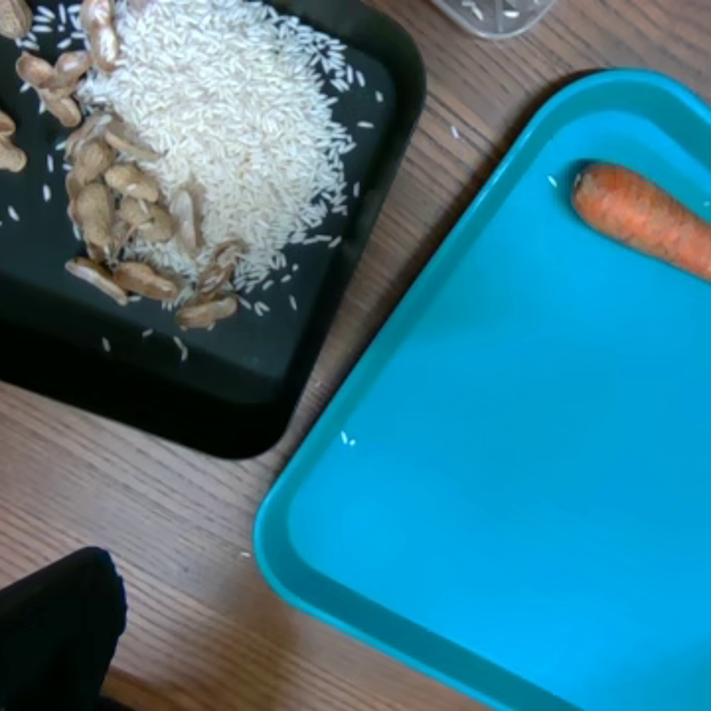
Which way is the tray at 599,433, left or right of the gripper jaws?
right
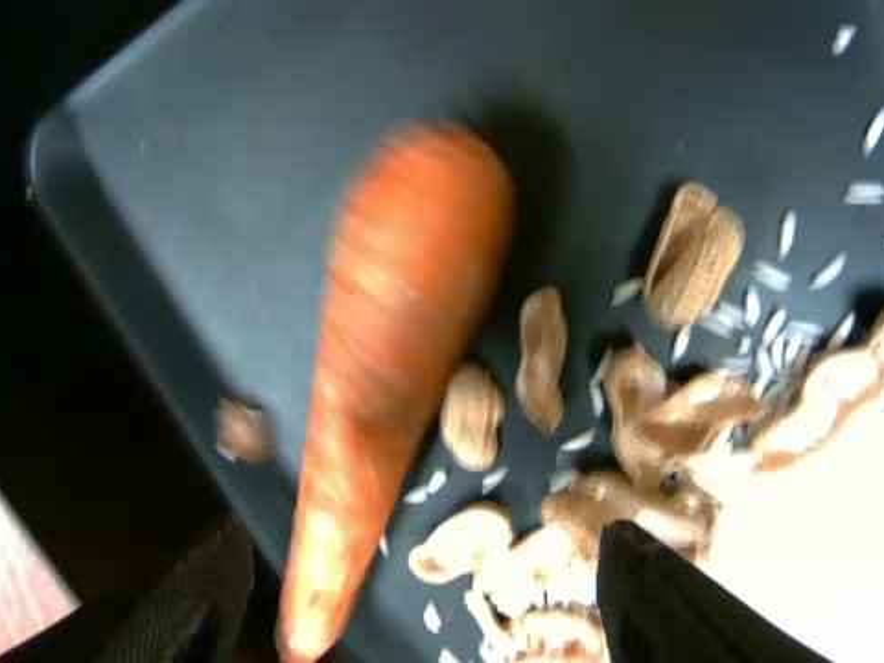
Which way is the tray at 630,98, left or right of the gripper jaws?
right
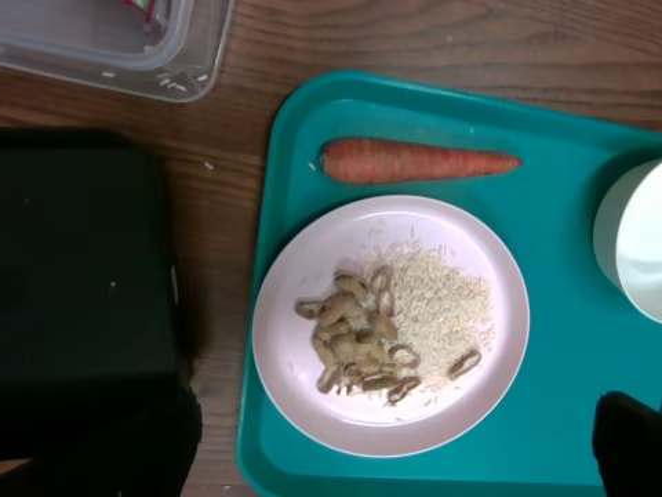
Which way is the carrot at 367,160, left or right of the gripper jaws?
left
